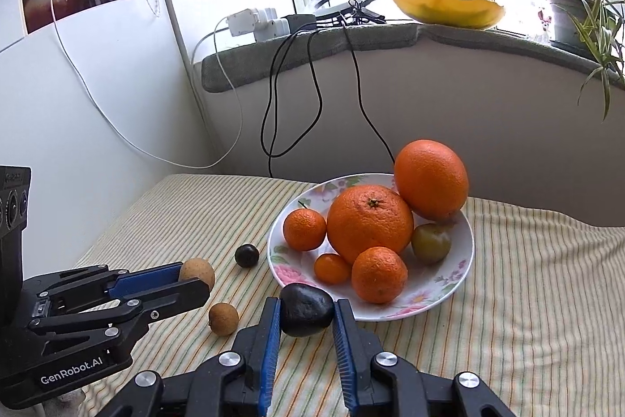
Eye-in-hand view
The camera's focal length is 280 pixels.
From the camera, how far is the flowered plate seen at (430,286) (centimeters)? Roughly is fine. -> 19
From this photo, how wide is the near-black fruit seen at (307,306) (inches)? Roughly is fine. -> 1
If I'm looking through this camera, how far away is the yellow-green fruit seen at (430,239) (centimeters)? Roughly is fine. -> 20
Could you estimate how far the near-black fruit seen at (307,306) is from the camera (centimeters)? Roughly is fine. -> 11
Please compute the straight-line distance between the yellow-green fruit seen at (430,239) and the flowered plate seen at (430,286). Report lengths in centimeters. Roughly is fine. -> 4
